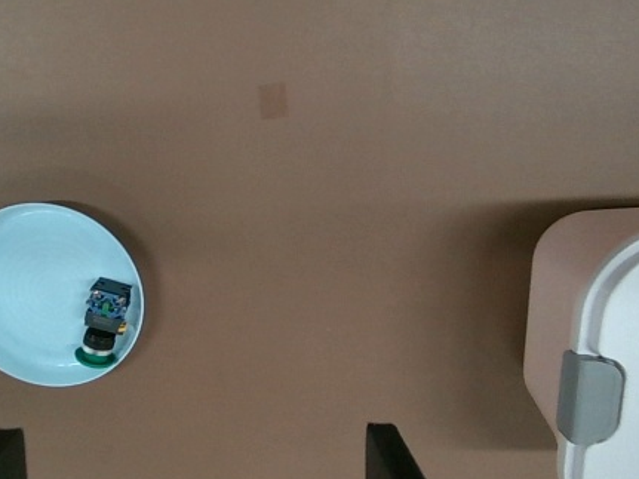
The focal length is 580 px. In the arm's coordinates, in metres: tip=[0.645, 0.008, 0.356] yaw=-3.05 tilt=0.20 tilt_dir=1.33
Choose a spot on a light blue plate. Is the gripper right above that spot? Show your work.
Light blue plate: at (25, 267)
Spot straight below the gripper: (250, 177)
Error right in the image ~ -0.216 m
Error up in the image ~ -0.086 m
Image right, in the arm's axes = (cos(yaw), sin(yaw)) = (cos(-3.05), sin(-3.05)) = (-0.996, -0.091)
Image up, in the arm's axes = (-sin(yaw), cos(yaw)) = (0.091, -0.996)
Move = error right * image right + error up * image up = -0.216 * (-0.996, -0.091) + (-0.086) * (0.091, -0.996) = (0.207, 0.105) m
New position = tip + move = (0.645, 0.008) + (0.207, 0.105) = (0.852, 0.113) m
Distance to move = sqrt(0.207**2 + 0.105**2) = 0.232 m
Lined up (within 0.02 m)? 0.232 >= 0.02, so no
